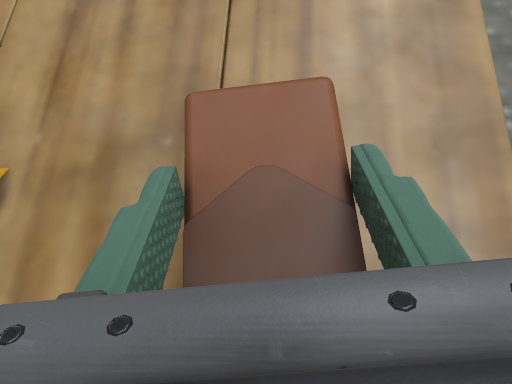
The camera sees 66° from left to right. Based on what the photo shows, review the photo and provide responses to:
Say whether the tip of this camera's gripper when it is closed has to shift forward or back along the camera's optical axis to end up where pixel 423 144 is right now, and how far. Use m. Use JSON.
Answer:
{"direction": "forward", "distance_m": 0.076}

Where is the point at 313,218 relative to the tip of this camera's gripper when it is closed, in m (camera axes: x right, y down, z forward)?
(0.019, 0.016, -0.010)

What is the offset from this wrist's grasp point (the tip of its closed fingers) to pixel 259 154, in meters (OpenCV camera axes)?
(-0.002, -0.010, 0.004)

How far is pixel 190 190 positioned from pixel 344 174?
6.3 cm

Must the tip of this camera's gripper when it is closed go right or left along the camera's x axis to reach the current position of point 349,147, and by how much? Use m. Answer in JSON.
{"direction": "right", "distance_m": 0.054}

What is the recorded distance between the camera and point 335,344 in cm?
6.3

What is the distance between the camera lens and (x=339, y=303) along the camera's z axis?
70 millimetres

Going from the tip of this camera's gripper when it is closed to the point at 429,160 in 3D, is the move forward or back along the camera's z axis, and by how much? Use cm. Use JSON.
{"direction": "forward", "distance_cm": 7.2}

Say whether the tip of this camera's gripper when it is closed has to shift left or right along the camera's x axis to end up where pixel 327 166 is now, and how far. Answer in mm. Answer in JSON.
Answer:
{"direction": "right", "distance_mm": 25}

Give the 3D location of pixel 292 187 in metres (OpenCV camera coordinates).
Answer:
(0.015, -0.002, 0.159)

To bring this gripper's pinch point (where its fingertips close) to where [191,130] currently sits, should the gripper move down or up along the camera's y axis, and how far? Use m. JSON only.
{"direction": "up", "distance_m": 0.021}

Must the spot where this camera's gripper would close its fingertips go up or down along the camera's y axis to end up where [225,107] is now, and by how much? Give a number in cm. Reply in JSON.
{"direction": "up", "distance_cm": 3.2}

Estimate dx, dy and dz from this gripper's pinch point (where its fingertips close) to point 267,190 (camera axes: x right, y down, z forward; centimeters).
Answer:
(0.1, 0.6, -0.4)

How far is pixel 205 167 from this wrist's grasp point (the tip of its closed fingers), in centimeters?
2.6

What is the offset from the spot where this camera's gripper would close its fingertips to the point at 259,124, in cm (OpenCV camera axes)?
(-0.2, -2.3, 0.9)

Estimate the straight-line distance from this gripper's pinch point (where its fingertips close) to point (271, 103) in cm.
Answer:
3.6

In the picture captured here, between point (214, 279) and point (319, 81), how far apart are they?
98 mm

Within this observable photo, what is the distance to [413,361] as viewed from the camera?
6.1 cm

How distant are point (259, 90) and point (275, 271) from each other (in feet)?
0.270

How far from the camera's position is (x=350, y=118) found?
25.2cm
